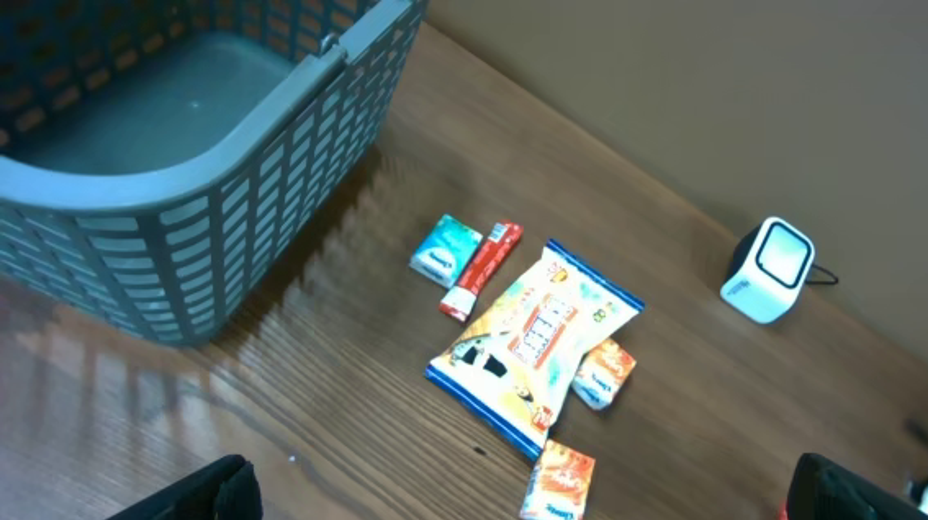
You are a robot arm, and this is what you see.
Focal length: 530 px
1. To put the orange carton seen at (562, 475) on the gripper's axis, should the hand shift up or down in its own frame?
down
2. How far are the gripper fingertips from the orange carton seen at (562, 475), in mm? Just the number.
429
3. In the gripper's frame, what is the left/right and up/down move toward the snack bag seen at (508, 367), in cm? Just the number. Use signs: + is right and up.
(-1.6, -22.9)
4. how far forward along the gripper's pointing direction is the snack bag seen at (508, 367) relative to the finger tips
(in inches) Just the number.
15.0
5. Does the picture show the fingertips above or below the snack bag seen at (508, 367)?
below
